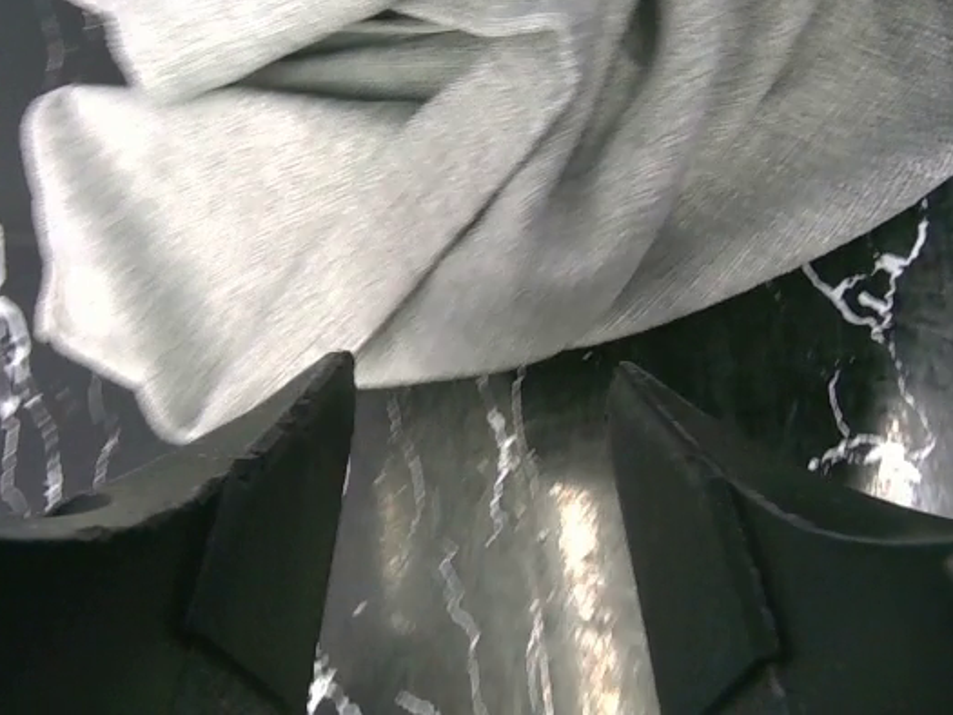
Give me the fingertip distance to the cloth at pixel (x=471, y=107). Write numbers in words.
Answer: Fifty-six millimetres.
